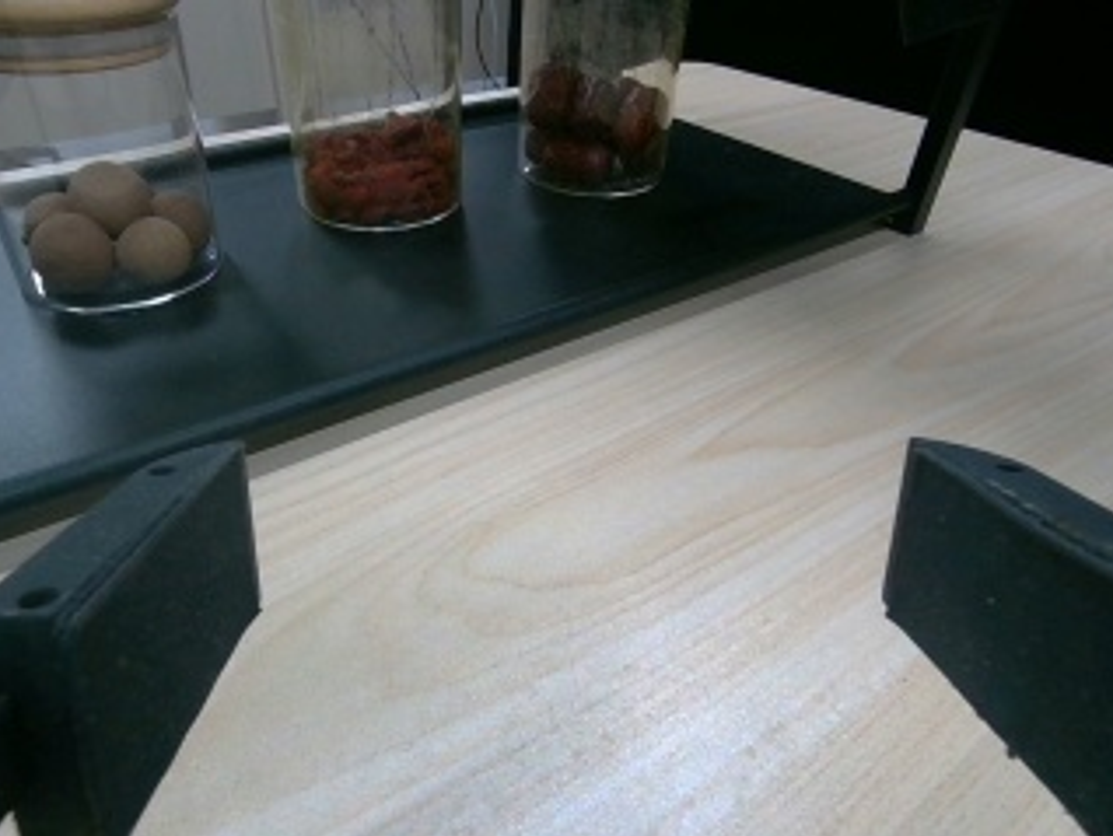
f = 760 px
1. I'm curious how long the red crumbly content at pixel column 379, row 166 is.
roughly 5.6 centimetres
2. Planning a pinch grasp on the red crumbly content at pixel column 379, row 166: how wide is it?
roughly 3.6 centimetres
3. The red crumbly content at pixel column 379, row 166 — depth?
roughly 27.4 centimetres
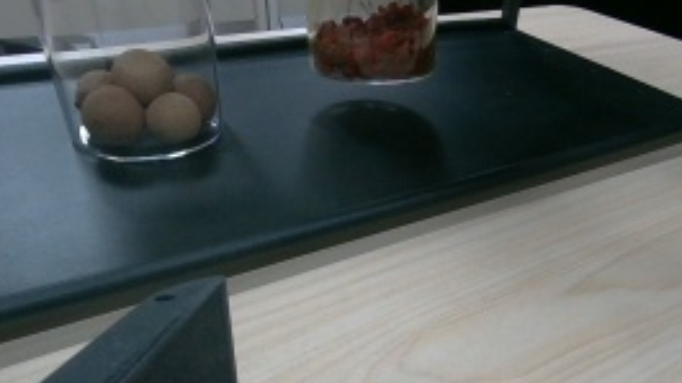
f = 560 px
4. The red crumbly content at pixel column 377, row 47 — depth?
roughly 26.4 centimetres
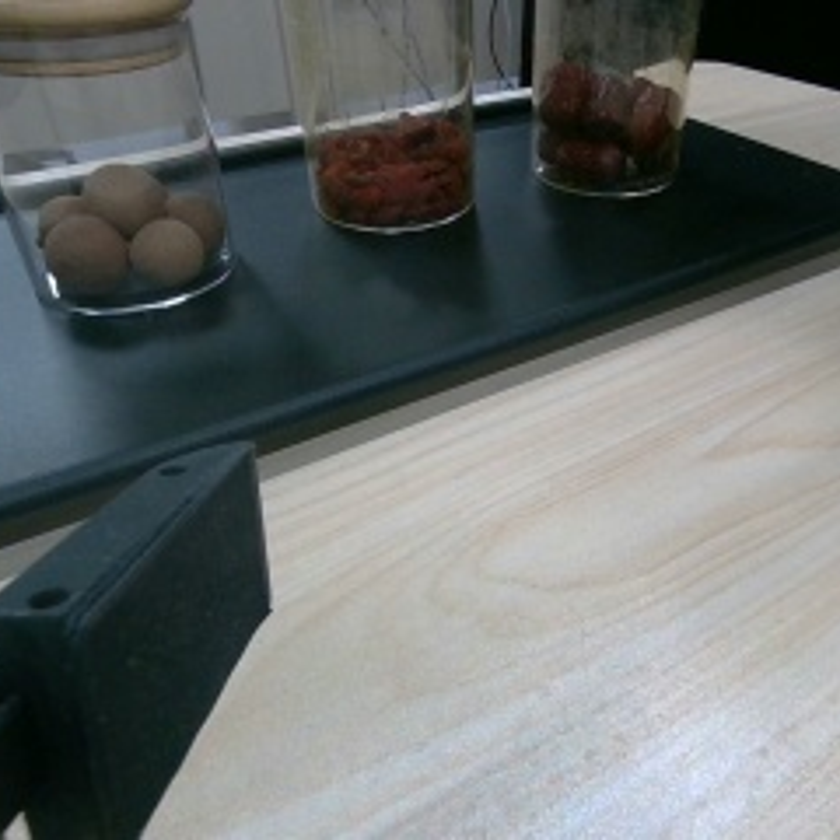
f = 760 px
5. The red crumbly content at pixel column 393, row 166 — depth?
roughly 27.4 centimetres
